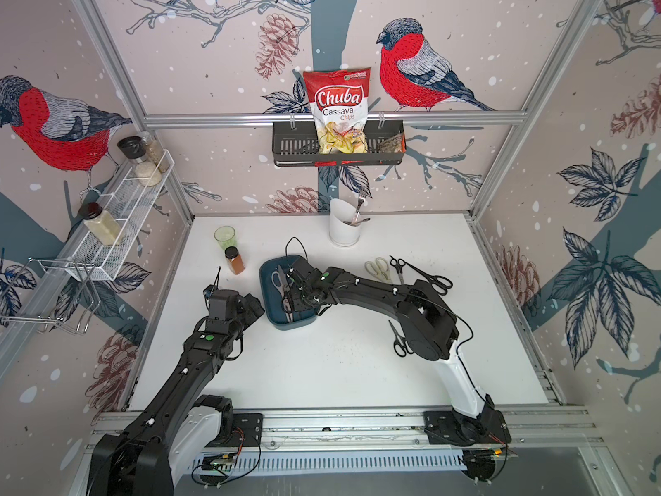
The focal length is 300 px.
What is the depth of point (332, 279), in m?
0.69
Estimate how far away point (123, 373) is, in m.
0.86
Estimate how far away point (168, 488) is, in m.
0.42
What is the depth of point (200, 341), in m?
0.60
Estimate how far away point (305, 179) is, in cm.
116.1
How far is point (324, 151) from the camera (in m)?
0.89
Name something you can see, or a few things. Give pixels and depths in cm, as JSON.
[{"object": "clear spice jar back", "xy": [153, 151], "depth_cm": 86.0}, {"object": "black lid spice jar", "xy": [134, 148], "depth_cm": 78.8}, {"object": "utensils in cup", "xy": [362, 191], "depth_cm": 121.8}, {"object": "metal wire rack", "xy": [51, 292], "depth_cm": 59.7}, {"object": "green glass cup", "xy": [225, 235], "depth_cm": 111.5}, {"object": "red cassava chips bag", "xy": [339, 109], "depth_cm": 83.5}]
